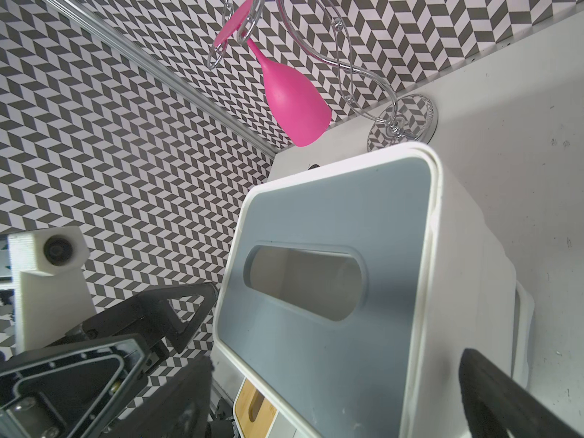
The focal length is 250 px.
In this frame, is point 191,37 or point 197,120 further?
point 197,120

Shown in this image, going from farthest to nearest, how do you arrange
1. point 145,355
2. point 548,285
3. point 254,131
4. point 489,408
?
point 254,131, point 548,285, point 145,355, point 489,408

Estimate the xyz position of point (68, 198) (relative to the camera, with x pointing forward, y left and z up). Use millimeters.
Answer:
(637, 528, 43)

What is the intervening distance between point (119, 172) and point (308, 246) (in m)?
0.73

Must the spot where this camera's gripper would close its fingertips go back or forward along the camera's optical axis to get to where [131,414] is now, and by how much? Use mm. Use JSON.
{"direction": "back", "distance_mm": 25}

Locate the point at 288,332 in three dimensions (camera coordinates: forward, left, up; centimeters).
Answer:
(14.1, 0.1, -6.2)

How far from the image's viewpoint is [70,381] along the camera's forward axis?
6.12 inches

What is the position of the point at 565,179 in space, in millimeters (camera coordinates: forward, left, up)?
(257, -319, 44)

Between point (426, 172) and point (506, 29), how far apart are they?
0.47 metres

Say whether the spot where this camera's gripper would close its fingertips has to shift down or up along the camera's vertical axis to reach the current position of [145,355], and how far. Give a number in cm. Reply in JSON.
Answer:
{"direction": "down", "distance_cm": 2.5}

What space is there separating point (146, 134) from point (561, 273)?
892 millimetres

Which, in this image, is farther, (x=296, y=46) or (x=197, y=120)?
(x=197, y=120)

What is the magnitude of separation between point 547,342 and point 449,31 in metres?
0.45

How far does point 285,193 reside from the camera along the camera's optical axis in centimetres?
18.4

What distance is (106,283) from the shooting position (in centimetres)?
67.4

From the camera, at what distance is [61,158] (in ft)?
2.08

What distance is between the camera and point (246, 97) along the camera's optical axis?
29.46 inches

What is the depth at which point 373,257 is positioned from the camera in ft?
0.34

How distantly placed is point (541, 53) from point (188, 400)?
0.54 metres

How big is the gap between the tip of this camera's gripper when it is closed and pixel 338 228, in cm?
6.2

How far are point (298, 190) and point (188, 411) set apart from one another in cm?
12.4

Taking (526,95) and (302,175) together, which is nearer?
(302,175)

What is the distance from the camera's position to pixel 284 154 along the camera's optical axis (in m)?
0.85

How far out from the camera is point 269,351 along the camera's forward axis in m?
0.15

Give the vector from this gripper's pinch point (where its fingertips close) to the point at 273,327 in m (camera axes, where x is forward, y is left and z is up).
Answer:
(0.061, 0.025, -0.010)

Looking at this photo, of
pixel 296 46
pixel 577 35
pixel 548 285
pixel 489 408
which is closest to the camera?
pixel 489 408

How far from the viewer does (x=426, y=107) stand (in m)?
0.43
